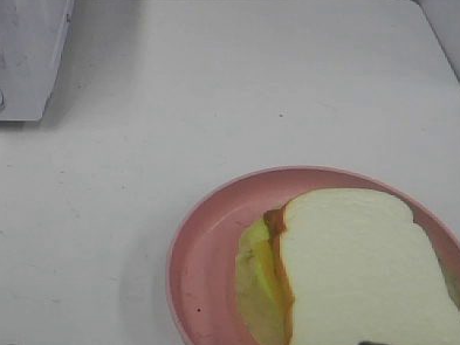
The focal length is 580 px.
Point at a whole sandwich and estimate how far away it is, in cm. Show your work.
Position in the image: (340, 271)
Opposite edges: (242, 315), (446, 272)
Apparent span = √((446 - 242)² + (315 - 272)²) = 208 px
Actual span ≈ 12.8 cm
Distance from the camera = focal length · actual span / apparent span = 580 · 12.8 / 208 = 35.7 cm
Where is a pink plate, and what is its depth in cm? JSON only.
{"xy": [212, 328], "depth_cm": 39.4}
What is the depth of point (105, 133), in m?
0.533
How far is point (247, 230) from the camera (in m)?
0.417
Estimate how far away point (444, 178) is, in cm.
49.8
